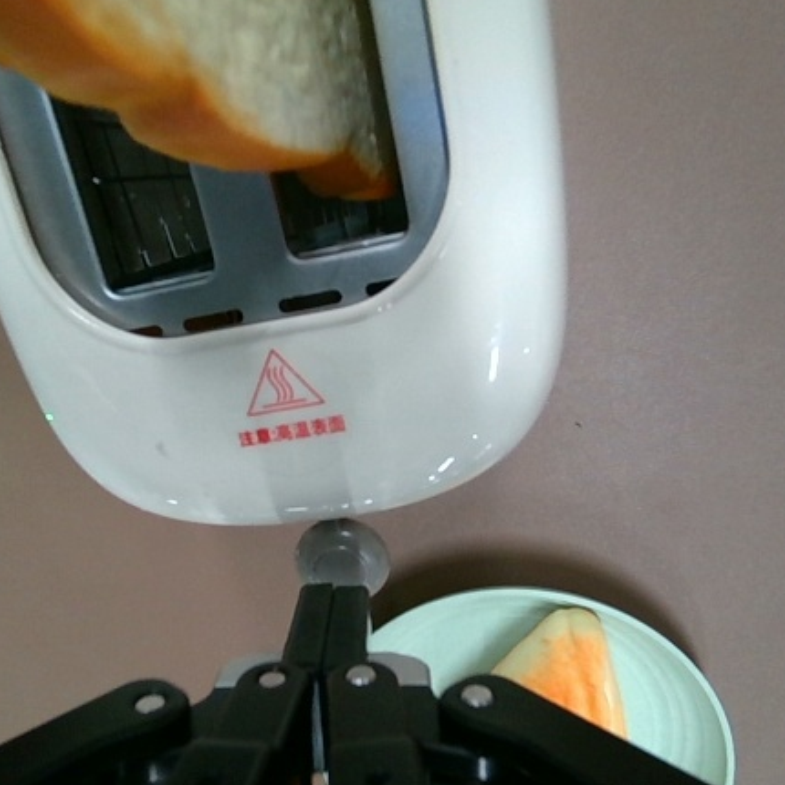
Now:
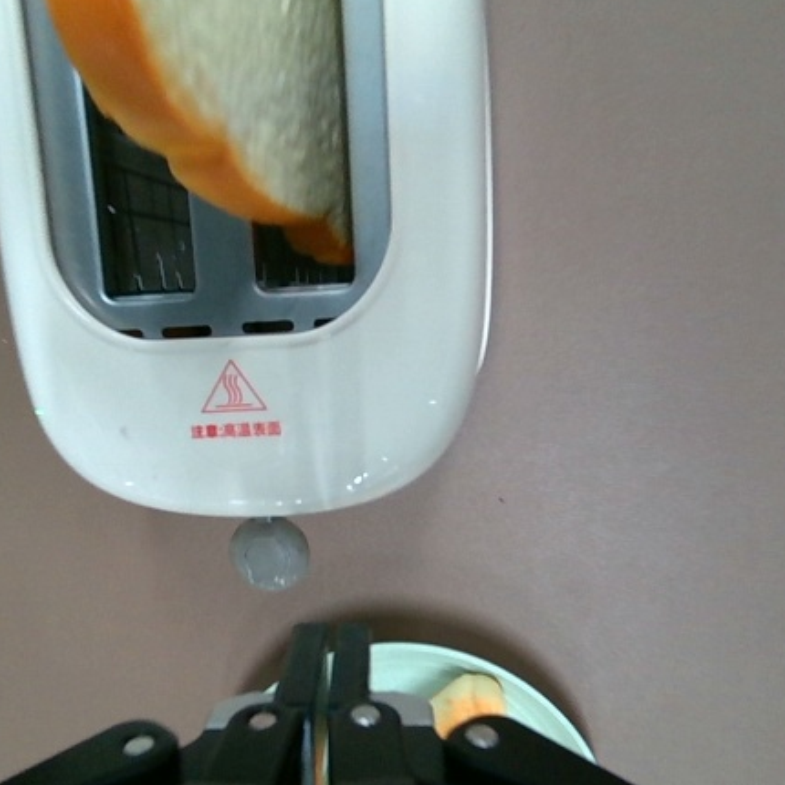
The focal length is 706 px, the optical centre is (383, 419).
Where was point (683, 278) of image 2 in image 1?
[770, 142]
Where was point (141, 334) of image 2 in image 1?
[160, 332]
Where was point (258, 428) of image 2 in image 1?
[317, 425]
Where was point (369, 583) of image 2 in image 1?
[444, 528]
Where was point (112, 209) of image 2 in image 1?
[96, 179]
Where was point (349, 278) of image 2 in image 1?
[401, 225]
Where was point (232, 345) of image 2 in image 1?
[271, 331]
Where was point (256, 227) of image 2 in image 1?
[274, 182]
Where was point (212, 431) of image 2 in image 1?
[264, 436]
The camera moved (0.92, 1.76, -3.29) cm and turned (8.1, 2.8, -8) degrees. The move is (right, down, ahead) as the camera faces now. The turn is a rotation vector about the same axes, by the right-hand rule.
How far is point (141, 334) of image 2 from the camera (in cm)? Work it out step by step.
Same point in image 1: (160, 332)
Lens distortion: small
Corrected for the turn = (160, 332) rotated by (-8.1, -2.8, 8) degrees = (132, 399)
Shift in y = 399 - 334 = 65 px
Pixels from centre = 399 - 419 = -20 px
Depth = (focal length * move down - pixels from centre * move ahead) / shift = (706 * 1.76 - (-20) * (-3.29)) / 65 = (1242.56 - 65.8) / 65 = 1176.76 / 65 = 18.1 cm
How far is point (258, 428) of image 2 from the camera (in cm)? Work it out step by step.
Same point in image 1: (317, 425)
Lens distortion: small
Corrected for the turn = (317, 425) rotated by (-8.1, -2.8, 8) degrees = (274, 514)
Shift in y = 514 - 428 = 86 px
Pixels from centre = 514 - 419 = 95 px
Depth = (focal length * move down - pixels from centre * move ahead) / shift = (706 * 1.76 - 95 * (-3.29)) / 86 = (1242.56 - (-312.55)) / 86 = 1555.11 / 86 = 18.1 cm
